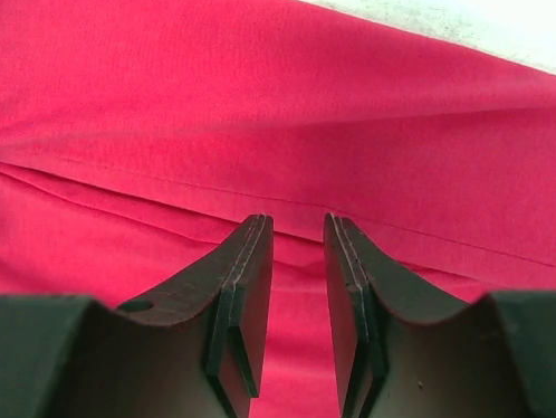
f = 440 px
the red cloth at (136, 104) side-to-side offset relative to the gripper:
2.4 inches left
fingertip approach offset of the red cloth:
1.8 inches
